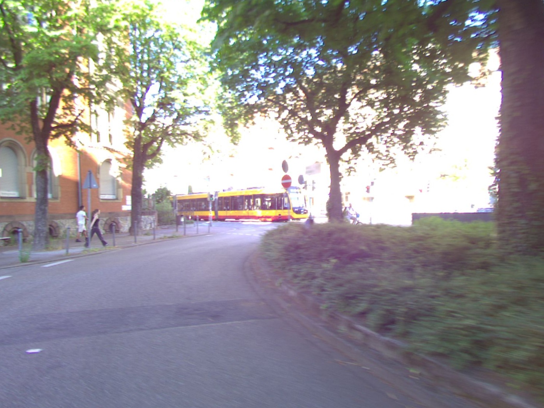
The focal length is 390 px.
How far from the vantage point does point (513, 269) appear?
417 centimetres

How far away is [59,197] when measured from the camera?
20816mm

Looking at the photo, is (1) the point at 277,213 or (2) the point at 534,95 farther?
(1) the point at 277,213

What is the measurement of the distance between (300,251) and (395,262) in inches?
69.6

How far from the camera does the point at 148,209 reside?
28.8 meters

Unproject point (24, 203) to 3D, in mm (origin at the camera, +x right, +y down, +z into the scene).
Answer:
(-11704, 0, 18673)

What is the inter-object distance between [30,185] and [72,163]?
3.08 metres

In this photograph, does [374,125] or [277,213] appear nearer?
[374,125]

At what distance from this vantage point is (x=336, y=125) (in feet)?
40.8

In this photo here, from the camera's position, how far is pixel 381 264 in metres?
6.06

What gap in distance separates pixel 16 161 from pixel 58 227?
3807mm

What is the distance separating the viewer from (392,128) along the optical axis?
1282 centimetres

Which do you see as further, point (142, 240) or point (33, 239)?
point (142, 240)

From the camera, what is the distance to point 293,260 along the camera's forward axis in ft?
23.3

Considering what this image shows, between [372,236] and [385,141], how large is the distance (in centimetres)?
691

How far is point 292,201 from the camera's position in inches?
1496

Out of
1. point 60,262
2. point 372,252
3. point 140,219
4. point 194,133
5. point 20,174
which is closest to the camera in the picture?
point 372,252

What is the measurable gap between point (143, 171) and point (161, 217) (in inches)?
314

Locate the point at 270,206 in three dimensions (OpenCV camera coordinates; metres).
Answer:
(-0.08, 0.19, 37.61)

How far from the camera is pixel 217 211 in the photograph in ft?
148

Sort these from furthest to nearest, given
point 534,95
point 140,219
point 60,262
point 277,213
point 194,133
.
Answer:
point 277,213 → point 194,133 → point 140,219 → point 60,262 → point 534,95

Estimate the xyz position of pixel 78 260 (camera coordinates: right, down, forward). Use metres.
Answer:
(-6.48, 1.83, 13.16)

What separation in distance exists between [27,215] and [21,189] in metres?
1.22
